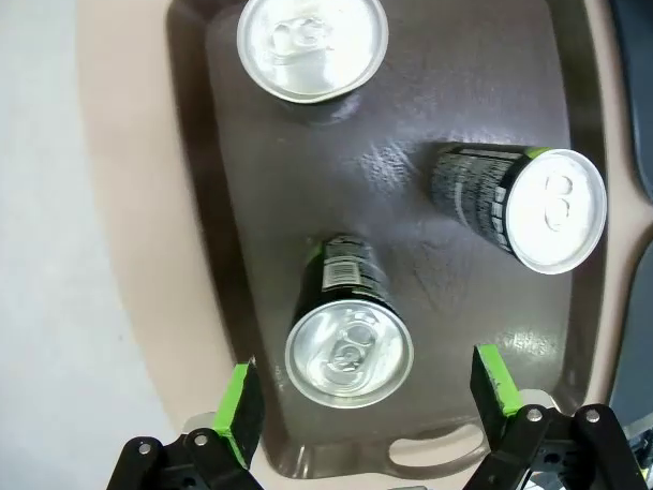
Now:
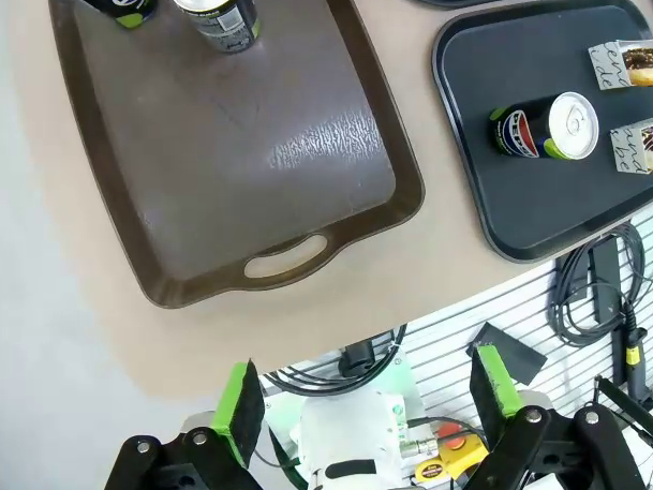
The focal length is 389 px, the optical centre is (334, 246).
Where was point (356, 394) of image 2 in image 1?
out of view
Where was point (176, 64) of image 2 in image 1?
[371, 205]
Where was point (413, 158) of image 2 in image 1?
[590, 374]
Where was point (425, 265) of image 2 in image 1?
hidden
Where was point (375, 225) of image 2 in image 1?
hidden
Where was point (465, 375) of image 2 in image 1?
hidden
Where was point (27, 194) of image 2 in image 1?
[95, 300]
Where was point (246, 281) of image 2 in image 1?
[391, 466]
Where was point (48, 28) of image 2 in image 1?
[149, 57]
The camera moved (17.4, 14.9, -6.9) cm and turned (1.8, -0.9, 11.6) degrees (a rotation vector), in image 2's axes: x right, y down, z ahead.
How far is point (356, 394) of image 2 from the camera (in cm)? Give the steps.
In image 1: out of view, so can't triangulate
Depth by eye ≈ 54.0 cm
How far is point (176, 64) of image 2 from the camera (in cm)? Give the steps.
In image 1: (371, 205)
Lens distortion: too large to triangulate
Depth by eye ≈ 32.2 cm
